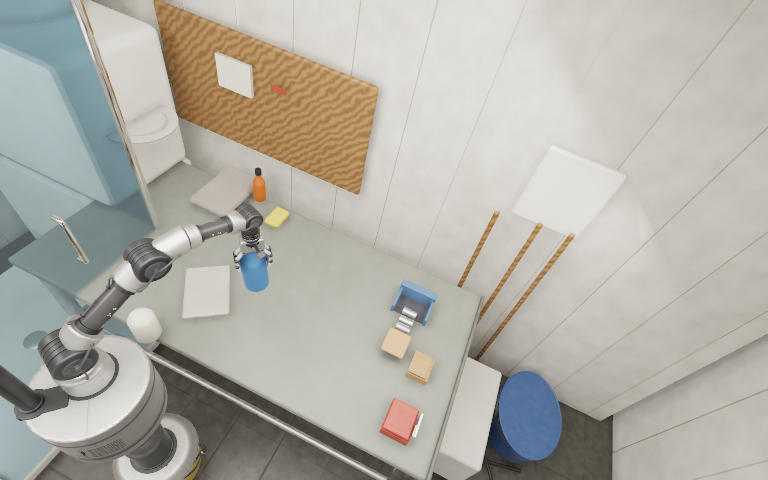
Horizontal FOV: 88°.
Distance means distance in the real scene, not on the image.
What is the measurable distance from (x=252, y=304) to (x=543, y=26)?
1.662m

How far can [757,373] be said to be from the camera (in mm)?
1891

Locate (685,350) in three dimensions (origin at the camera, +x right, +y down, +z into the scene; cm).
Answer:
(157.8, 57.8, 207.9)

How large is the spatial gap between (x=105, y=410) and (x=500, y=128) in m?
1.736

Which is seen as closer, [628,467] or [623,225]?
[623,225]

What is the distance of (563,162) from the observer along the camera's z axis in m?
1.656

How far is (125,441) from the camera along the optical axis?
4.258 feet

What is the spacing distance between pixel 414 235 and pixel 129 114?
158.2 centimetres

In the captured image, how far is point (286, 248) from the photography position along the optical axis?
2146 mm

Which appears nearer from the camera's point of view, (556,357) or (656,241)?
(656,241)

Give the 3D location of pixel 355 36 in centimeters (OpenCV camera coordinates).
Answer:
(-12.0, -85.3, 166.6)

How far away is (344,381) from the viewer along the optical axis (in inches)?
68.35

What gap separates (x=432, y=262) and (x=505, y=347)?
0.831m

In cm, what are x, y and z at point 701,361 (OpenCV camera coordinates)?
(166.7, 63.8, 208.5)

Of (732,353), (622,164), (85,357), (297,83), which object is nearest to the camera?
(85,357)

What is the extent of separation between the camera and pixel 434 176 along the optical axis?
77.84 inches

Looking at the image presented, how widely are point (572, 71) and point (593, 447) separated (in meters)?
2.458

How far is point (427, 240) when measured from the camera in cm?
229.2

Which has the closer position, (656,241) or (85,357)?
(85,357)

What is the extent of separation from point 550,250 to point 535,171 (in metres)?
0.469

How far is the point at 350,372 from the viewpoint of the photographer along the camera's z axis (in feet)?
5.798

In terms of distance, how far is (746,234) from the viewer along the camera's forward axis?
157.2 cm

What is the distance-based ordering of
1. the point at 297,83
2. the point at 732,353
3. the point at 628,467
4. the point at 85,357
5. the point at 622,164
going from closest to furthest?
the point at 85,357
the point at 622,164
the point at 297,83
the point at 732,353
the point at 628,467
